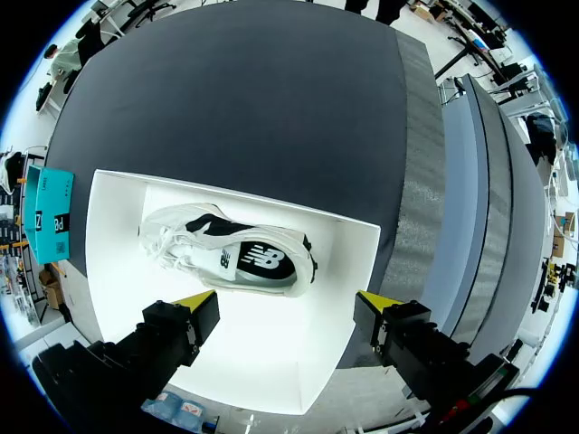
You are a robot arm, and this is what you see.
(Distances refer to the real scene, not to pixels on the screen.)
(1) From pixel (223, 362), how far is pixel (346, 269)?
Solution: roughly 0.291 m
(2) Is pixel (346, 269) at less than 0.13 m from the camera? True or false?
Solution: false
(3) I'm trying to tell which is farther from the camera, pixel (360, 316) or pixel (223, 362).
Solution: pixel (223, 362)
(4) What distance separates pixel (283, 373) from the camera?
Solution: roughly 0.280 m
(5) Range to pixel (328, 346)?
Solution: roughly 0.210 m
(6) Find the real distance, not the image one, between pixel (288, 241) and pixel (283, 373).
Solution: roughly 0.274 m
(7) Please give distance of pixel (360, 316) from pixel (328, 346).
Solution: roughly 0.158 m
